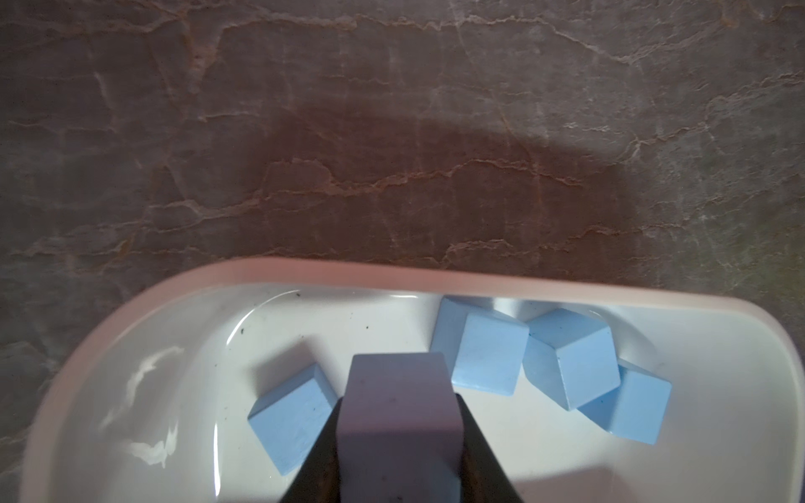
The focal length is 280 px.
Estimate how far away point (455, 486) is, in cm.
7.1
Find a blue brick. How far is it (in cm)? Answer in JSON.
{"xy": [479, 338], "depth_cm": 11.5}
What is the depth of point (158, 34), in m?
0.12
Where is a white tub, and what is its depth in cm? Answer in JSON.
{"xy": [141, 432], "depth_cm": 8.4}
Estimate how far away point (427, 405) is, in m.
0.07
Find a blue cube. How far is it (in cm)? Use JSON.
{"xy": [289, 414], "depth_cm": 11.6}
